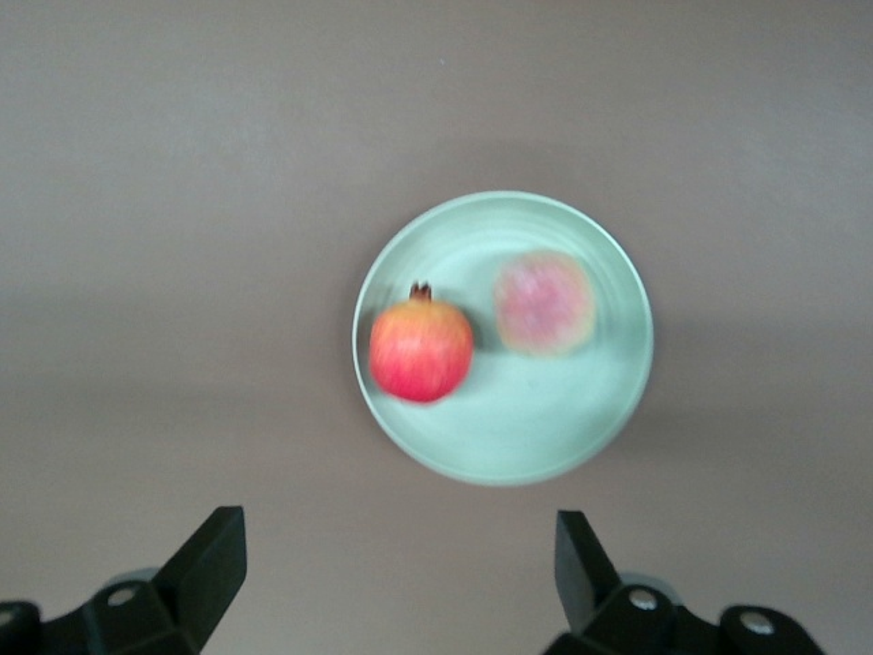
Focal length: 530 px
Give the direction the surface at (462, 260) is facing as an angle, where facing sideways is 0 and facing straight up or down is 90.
About 85°
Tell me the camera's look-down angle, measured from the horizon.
About 79°
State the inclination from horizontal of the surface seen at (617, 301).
About 22°
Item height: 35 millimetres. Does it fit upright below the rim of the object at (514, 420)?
Nope
